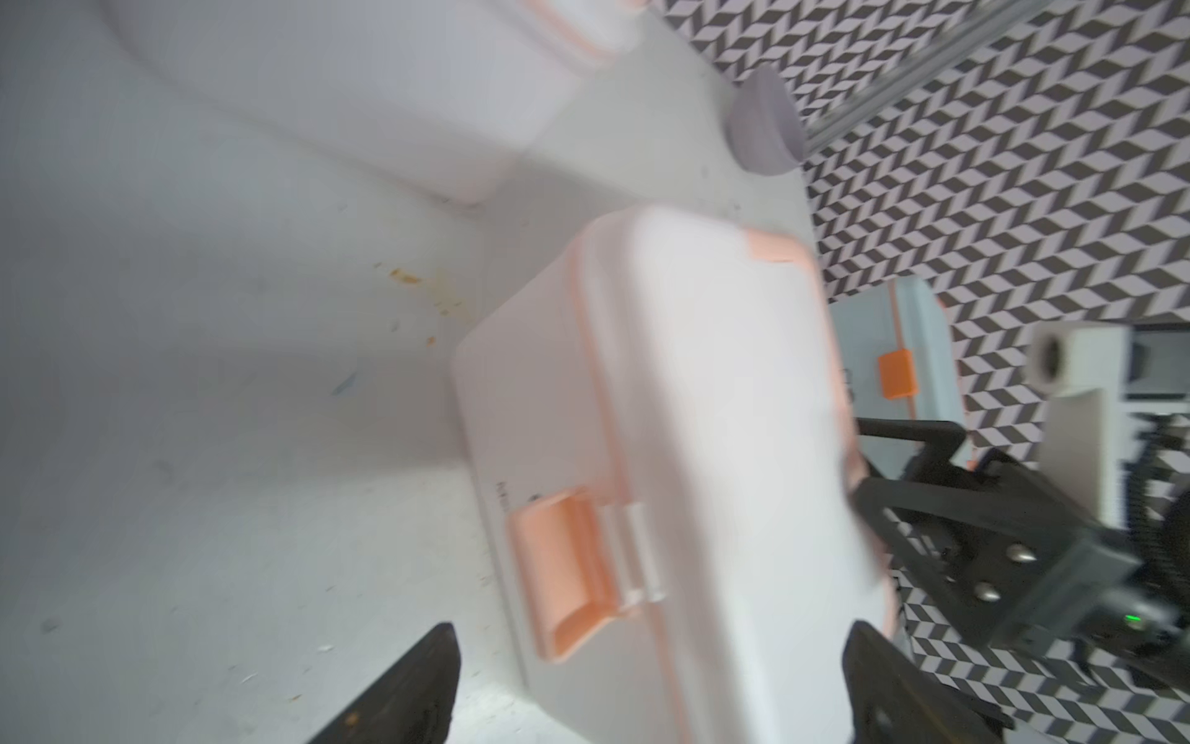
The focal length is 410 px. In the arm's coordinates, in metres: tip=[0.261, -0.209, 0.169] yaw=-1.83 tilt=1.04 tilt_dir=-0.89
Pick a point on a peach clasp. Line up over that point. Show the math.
Peach clasp: at (565, 575)
Where the gripper would land: (398, 579)
Offset right in the image ≈ 0.016 m
Offset up in the image ≈ 0.007 m
Image right, in the arm's axes = (cos(yaw), sin(yaw)) = (cos(-1.83), sin(-1.83)) = (-0.256, -0.967)
Image up, in the arm's axes = (-sin(yaw), cos(yaw)) = (0.967, -0.256)
Move = offset right × image right + offset up × image up = 0.016 × (-0.256, -0.967) + 0.007 × (0.967, -0.256) = (0.003, -0.017) m
Goal = tip + move = (0.261, -0.209) + (0.003, -0.017) = (0.264, -0.226) m
Length of the move = √(0.003² + (-0.017)²) = 0.017 m
Lined up already (within 0.02 m)? 0.017 < 0.02, so yes
